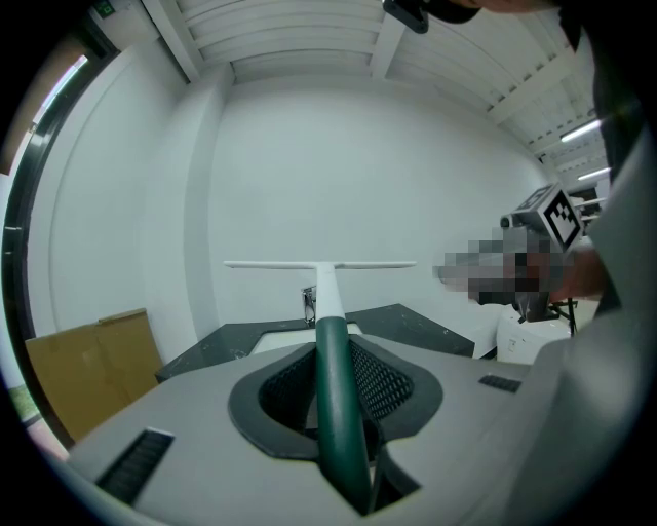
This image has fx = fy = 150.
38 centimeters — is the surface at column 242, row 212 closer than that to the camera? no
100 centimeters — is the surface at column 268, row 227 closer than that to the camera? yes
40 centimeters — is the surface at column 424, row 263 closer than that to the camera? no
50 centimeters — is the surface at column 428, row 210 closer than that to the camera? no
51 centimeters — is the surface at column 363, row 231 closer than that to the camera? no
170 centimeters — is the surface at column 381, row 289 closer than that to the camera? yes
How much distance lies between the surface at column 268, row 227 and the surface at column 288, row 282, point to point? about 30.7 centimeters
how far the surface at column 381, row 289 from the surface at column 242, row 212 about 87.6 centimeters
